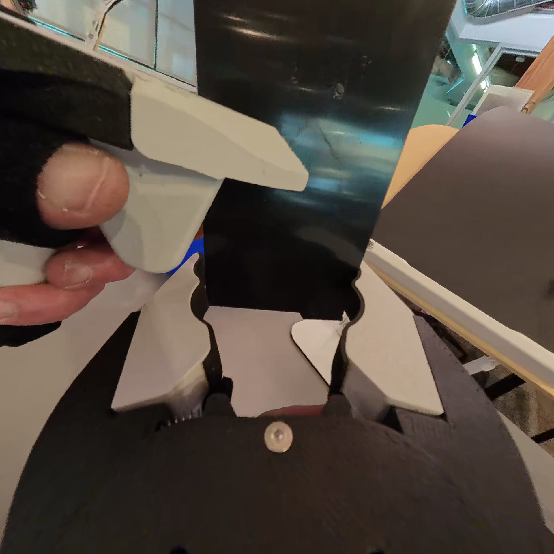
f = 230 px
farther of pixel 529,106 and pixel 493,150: pixel 529,106
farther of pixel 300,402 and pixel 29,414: pixel 300,402
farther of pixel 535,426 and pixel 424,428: pixel 535,426
